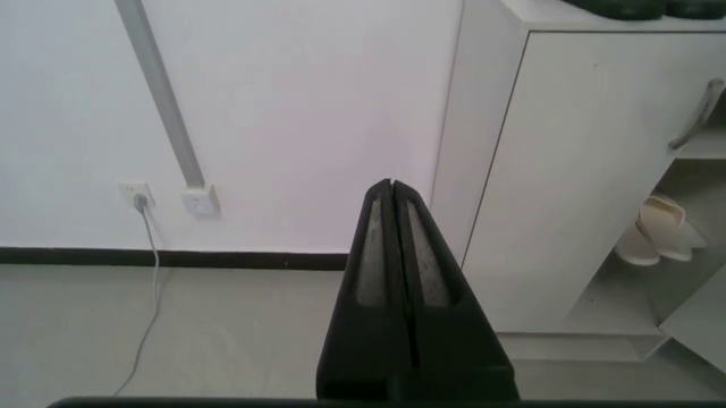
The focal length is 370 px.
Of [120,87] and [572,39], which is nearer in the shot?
[572,39]

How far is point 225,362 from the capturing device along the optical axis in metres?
0.785

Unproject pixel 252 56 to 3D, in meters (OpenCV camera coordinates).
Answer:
(-0.177, -0.253, 0.614)

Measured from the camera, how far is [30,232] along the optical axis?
0.885m

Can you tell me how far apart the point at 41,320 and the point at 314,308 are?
24.78 inches

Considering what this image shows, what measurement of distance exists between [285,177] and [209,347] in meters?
0.410

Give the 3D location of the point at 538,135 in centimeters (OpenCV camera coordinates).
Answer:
(20.3, -8.2, 41.6)

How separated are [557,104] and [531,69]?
0.055 m

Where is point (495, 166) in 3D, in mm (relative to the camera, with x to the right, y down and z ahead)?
(162, -50, 440)

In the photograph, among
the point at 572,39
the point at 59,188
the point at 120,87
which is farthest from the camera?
the point at 59,188

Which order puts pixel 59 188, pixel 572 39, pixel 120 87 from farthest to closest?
pixel 59 188 → pixel 120 87 → pixel 572 39

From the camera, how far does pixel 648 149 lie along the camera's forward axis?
432 millimetres

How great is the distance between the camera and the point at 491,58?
1.393 ft

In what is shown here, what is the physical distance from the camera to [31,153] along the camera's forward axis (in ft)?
2.424

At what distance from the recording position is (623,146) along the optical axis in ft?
1.408

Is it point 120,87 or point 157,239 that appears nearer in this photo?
point 120,87

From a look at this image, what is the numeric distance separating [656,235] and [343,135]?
575 millimetres

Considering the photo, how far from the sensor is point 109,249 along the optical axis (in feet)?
2.985

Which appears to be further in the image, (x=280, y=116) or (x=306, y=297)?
(x=306, y=297)

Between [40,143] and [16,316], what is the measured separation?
43.5cm

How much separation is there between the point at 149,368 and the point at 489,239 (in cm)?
73.7

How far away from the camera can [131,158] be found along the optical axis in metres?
0.742

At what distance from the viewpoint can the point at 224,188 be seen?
0.788 m
